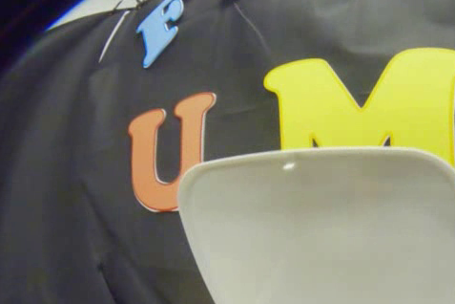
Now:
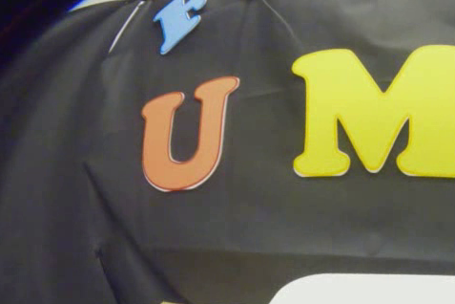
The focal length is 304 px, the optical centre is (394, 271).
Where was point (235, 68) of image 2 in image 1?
[211, 82]
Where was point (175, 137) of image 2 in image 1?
[159, 156]
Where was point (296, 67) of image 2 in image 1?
[267, 81]
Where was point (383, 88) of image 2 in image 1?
[361, 102]
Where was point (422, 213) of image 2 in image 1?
hidden
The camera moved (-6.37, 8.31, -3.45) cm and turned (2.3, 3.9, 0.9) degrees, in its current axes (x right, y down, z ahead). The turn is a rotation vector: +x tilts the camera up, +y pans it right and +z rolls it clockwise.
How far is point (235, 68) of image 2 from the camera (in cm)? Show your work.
Match in image 1: (211, 82)
Lens distortion: too large to triangulate
Depth by eye ≈ 43.6 cm
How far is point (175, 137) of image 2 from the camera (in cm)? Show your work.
Match in image 1: (159, 156)
Lens distortion: too large to triangulate
Depth by eye ≈ 49.6 cm
